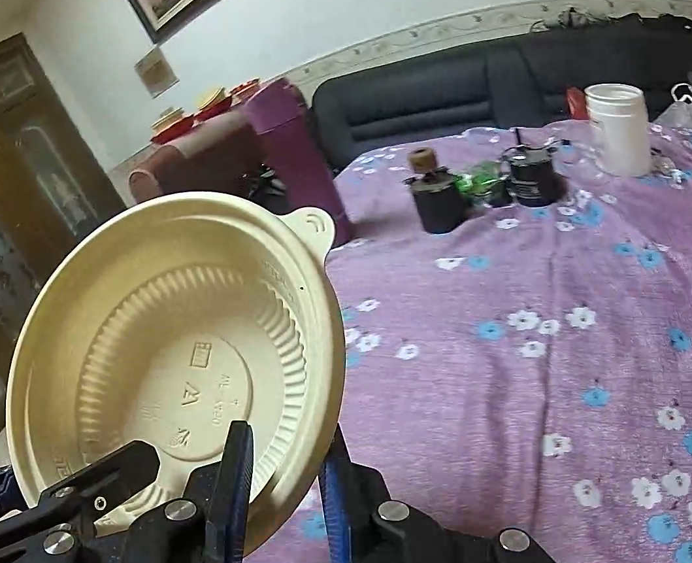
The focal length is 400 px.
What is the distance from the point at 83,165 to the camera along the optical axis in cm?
279.0

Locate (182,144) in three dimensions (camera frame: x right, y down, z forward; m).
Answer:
(-0.589, -0.529, 1.358)

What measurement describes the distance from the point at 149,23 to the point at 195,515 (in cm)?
272.3

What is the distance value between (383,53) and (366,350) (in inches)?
67.12

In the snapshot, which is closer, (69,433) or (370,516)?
(370,516)

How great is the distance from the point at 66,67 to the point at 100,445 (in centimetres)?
358.9

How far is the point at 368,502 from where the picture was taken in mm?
81

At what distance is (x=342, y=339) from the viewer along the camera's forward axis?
11.4cm

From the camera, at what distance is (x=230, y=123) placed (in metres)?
1.528

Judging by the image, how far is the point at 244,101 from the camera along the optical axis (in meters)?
1.678

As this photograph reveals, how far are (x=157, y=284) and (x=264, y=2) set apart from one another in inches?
81.74

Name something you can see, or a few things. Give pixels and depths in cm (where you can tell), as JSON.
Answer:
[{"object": "white tub", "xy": [615, 128]}, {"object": "purple flowered tablecloth", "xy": [579, 373], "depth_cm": 24.5}, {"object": "purple bottle", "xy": [285, 144], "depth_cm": 45.7}]

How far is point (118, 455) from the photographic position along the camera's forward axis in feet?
0.387

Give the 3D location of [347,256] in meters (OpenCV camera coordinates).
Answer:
(0.003, -0.029, 0.478)

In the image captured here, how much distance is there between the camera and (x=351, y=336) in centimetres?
36.5

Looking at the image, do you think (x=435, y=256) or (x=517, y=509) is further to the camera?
(x=435, y=256)

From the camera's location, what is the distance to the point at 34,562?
0.046m

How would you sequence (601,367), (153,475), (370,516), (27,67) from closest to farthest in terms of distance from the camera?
(370,516) < (153,475) < (601,367) < (27,67)
